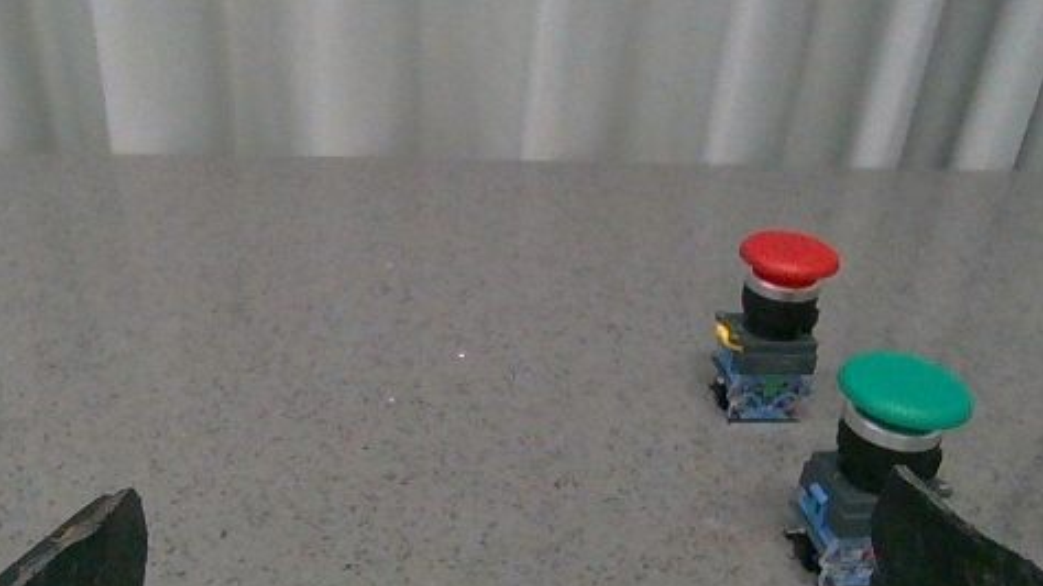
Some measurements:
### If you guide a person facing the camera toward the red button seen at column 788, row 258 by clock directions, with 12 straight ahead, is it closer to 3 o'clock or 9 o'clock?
9 o'clock

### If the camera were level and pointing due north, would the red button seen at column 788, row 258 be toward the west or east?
east

